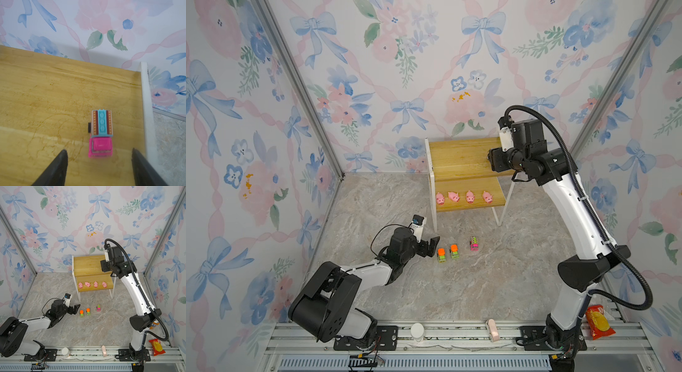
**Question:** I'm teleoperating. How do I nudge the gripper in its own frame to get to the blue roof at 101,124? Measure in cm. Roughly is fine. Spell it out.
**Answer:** Right: zero centimetres / up: zero centimetres / forward: three centimetres

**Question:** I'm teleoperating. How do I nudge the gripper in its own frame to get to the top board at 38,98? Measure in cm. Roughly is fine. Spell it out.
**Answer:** Left: nine centimetres / up: one centimetre / forward: nine centimetres

